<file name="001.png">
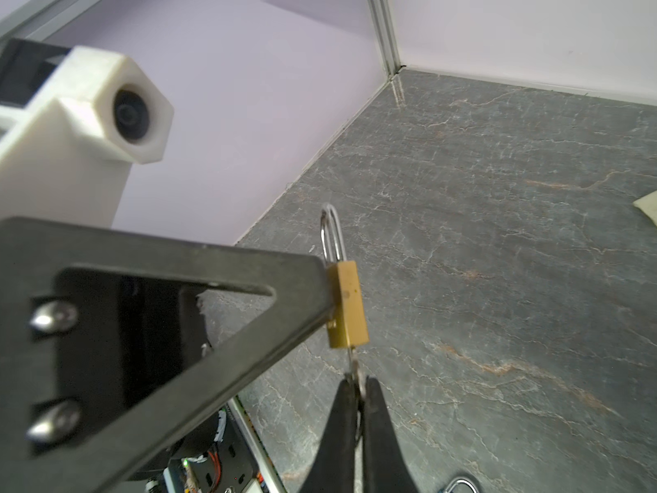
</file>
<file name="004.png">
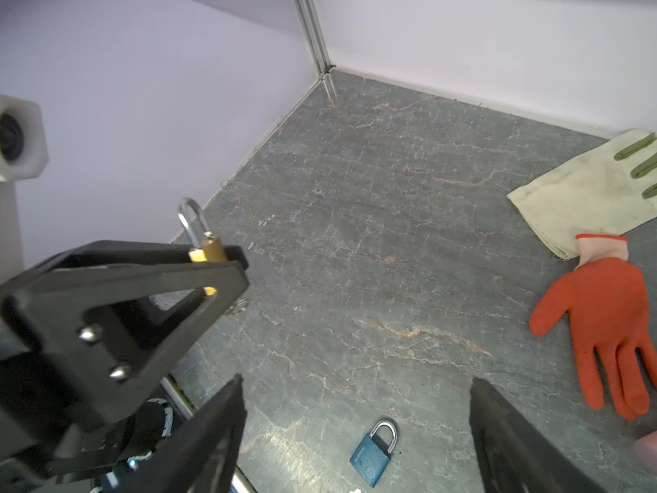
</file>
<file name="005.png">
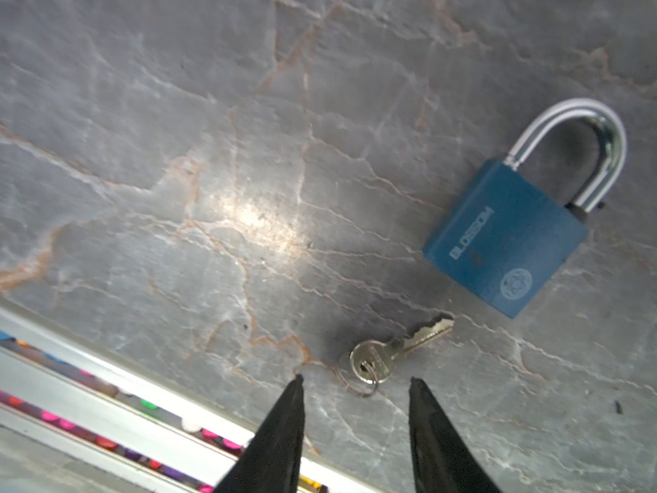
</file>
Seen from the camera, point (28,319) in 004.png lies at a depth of twelve centimetres.
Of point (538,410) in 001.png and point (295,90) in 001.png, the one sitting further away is point (295,90) in 001.png.
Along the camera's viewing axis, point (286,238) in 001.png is fifty-five centimetres out.
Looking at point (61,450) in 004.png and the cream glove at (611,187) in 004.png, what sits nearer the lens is point (61,450) in 004.png.
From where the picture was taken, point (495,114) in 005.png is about eight centimetres away.
